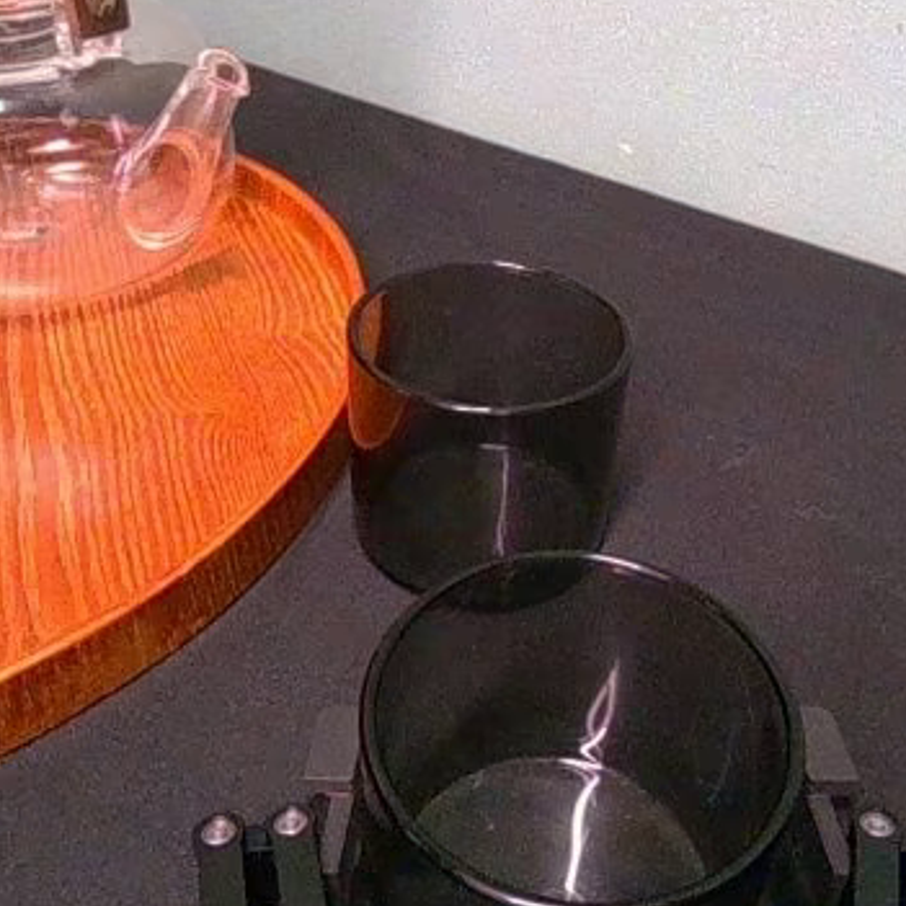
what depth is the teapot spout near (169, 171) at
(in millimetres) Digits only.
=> 308
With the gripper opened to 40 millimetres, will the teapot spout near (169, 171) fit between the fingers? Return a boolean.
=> true
